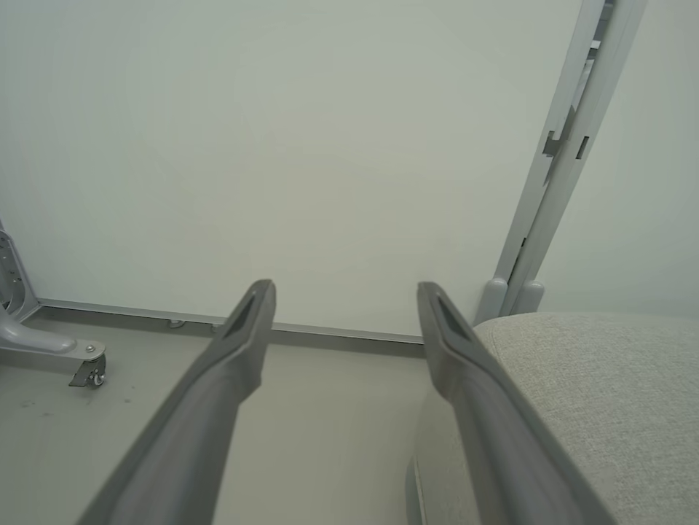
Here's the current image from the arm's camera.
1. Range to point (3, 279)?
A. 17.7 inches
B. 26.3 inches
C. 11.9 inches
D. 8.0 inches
B.
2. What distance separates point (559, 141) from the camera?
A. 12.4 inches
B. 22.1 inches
B.
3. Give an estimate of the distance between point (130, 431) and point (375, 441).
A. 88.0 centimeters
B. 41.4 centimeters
B.
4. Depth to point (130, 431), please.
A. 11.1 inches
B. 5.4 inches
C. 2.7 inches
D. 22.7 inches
D.
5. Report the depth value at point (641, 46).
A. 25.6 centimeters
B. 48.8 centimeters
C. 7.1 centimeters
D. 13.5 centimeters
B.
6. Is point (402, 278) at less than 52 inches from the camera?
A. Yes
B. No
A.
